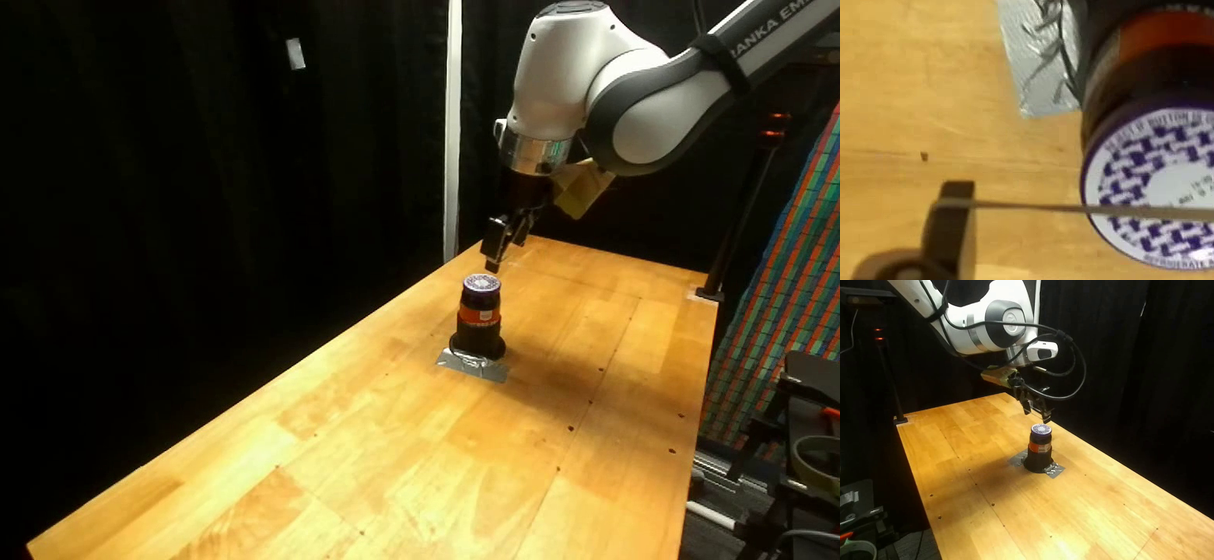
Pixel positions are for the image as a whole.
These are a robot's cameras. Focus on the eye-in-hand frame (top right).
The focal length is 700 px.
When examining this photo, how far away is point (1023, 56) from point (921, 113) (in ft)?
0.228

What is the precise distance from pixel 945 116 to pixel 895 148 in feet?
0.130

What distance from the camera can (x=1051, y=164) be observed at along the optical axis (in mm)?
387

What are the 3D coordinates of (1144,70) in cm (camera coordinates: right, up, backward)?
(3.7, 2.2, -22.0)

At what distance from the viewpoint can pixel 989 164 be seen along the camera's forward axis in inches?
15.50

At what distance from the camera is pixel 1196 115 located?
198 millimetres

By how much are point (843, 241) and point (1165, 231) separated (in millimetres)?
272

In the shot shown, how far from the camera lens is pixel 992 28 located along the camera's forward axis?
34.7 cm

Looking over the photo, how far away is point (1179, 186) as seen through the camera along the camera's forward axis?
214mm

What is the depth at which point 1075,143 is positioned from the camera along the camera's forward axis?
37.7cm

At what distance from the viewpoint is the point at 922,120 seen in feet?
1.263

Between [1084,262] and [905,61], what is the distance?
0.525 feet

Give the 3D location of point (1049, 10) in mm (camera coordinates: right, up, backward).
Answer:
(11, 62, -335)

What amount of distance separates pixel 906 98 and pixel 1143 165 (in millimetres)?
197

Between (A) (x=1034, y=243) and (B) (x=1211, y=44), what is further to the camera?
(A) (x=1034, y=243)

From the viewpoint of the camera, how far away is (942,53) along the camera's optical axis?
1.180 ft

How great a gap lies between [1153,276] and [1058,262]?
5.7 centimetres

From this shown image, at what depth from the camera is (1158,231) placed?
0.227 metres

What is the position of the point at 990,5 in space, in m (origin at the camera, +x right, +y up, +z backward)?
(-0.018, 0.066, -0.340)
